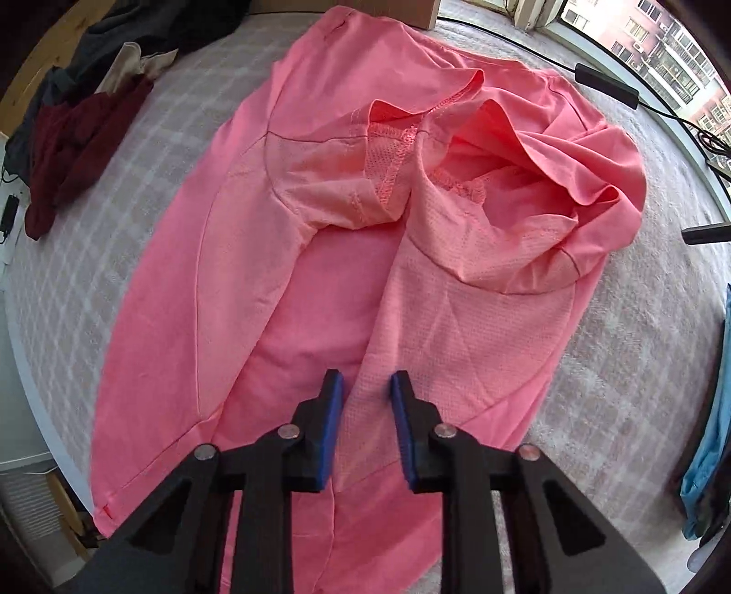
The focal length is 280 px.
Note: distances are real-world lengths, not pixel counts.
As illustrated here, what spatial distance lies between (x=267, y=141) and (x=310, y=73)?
0.222 ft

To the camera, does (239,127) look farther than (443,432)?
Yes

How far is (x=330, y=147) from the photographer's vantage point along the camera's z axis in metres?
0.137

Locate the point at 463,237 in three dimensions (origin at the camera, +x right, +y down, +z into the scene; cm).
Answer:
(4.4, -3.2, 12.0)

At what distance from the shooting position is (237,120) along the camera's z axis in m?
0.148

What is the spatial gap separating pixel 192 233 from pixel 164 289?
39mm

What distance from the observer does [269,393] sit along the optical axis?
129mm

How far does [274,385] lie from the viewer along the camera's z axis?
12.9cm

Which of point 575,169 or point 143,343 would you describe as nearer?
point 575,169

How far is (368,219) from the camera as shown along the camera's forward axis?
0.435 feet

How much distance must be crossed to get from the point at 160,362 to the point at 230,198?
0.107 m

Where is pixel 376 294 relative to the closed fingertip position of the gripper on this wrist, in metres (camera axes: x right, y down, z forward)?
(0.004, -0.042, 0.002)

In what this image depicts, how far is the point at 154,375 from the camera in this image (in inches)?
5.26

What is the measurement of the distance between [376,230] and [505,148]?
0.085 metres

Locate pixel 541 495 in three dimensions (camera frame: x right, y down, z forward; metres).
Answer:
(0.044, 0.047, 0.048)

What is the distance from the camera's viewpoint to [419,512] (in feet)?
0.373

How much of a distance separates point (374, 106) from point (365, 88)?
0.116ft

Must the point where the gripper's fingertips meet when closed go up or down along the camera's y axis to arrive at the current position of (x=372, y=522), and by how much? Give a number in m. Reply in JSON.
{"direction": "down", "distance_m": 0.076}

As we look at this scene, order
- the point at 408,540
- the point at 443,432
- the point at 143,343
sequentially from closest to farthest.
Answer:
the point at 443,432
the point at 408,540
the point at 143,343

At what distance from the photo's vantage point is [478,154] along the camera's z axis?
0.435 feet

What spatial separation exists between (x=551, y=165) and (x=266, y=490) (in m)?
0.187

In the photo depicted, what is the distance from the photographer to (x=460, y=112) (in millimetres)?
105

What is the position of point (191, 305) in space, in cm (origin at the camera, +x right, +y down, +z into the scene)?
(-9.8, -0.1, 13.7)

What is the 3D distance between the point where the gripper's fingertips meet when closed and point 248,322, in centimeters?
6.7

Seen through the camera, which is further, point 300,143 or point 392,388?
point 300,143

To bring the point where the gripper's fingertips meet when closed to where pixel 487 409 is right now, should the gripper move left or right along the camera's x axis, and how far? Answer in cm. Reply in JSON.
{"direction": "right", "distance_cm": 5.8}

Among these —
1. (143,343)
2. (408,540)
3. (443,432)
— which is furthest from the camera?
(143,343)
